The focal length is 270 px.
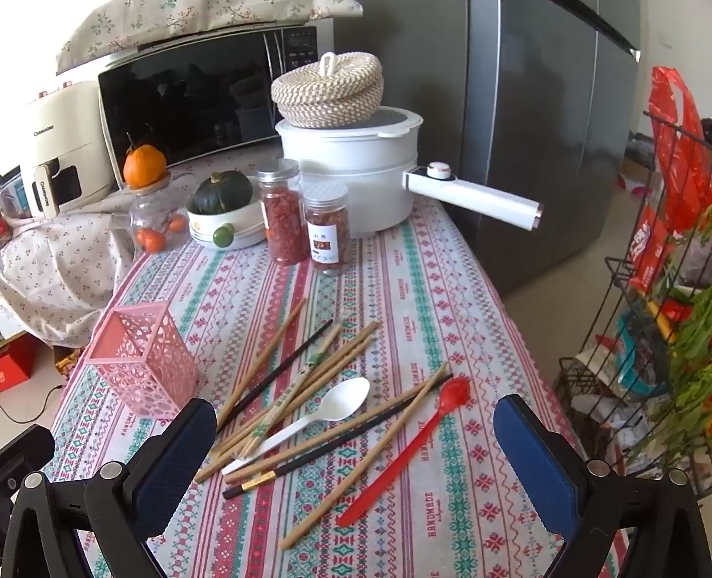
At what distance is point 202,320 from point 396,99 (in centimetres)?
64.2

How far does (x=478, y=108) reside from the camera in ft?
1.624

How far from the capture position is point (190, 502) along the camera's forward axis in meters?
0.222

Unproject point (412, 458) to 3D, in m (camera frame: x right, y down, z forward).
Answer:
(0.048, 0.141, 0.260)

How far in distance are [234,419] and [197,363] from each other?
96 millimetres

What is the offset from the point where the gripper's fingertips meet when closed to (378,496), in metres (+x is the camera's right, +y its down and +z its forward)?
(0.016, 0.127, 0.104)

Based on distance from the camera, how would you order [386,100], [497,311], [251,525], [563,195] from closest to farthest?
[251,525]
[497,311]
[386,100]
[563,195]

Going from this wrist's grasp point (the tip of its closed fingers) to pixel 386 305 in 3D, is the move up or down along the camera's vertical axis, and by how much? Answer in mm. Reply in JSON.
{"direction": "up", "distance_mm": 28}

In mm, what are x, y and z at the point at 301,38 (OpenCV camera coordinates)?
(-115, -542, 508)

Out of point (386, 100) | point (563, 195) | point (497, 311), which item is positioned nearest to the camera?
point (497, 311)

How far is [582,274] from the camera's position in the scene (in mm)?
1006

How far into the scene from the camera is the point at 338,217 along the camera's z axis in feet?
1.339

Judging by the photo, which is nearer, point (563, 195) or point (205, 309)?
point (205, 309)

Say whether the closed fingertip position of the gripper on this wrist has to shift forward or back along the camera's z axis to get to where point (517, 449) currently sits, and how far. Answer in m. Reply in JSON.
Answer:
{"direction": "back", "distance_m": 0.040}

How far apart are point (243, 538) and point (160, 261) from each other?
1.566ft

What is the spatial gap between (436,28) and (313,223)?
0.494 m

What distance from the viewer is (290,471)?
0.254 metres

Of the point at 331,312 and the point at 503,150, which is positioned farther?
the point at 503,150

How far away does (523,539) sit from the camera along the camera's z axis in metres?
0.183

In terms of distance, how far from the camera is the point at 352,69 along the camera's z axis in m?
0.397

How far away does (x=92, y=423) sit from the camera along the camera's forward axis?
0.267 metres

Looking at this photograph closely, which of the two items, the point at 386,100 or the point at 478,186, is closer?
the point at 478,186

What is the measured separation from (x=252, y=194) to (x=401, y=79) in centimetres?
43.8

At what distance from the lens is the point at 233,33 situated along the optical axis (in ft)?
1.438

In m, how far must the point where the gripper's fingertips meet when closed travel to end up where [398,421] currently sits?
0.175

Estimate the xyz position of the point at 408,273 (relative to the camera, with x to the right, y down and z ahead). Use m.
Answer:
(0.074, -0.036, 0.464)

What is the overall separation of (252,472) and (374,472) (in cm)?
10.7
